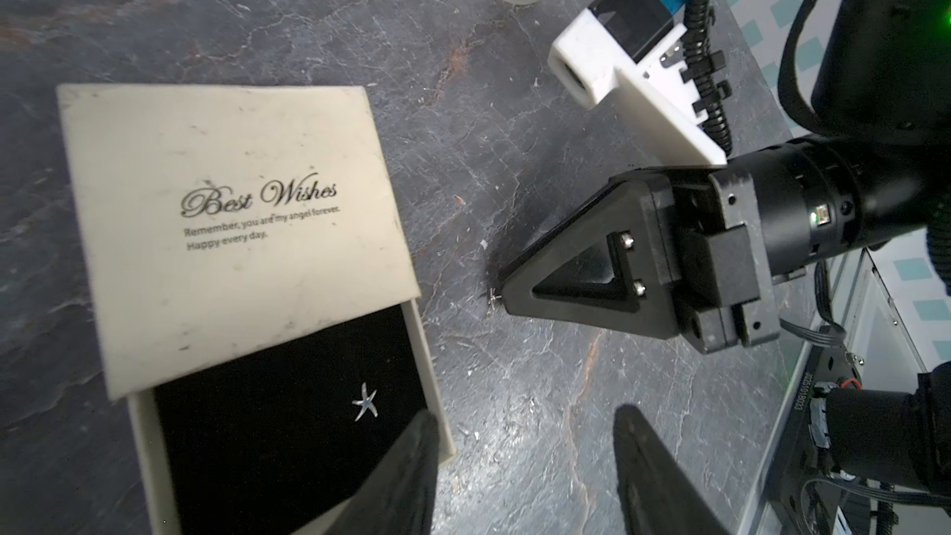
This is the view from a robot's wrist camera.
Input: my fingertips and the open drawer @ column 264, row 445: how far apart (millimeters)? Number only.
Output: 81
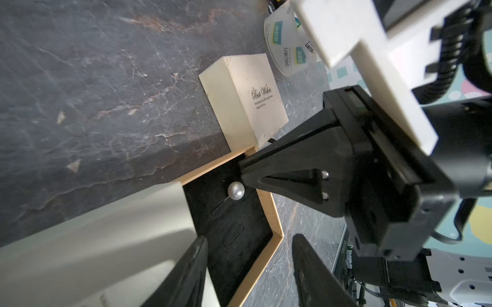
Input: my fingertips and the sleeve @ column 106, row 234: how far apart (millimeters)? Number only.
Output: 65
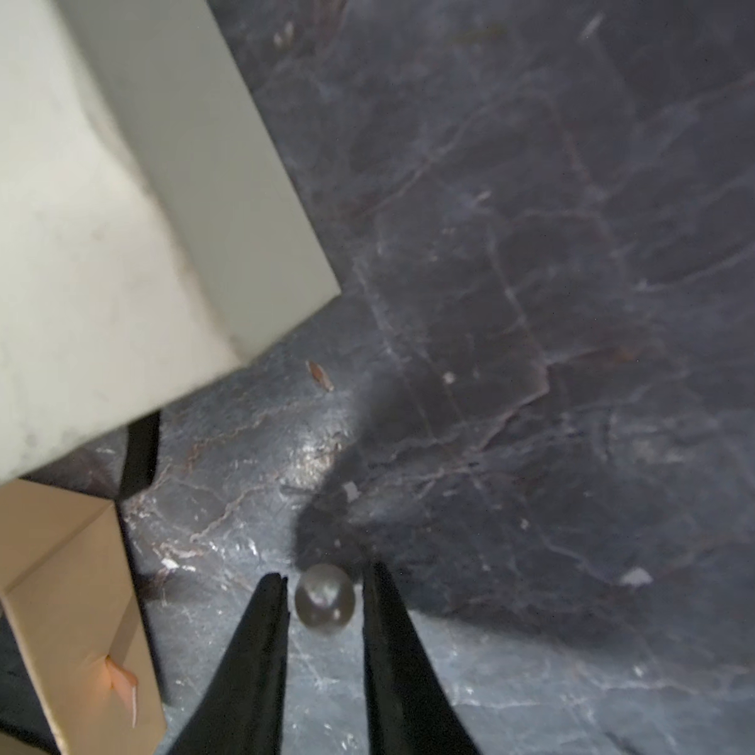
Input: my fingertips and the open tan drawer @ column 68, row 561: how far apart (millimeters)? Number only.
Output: 63
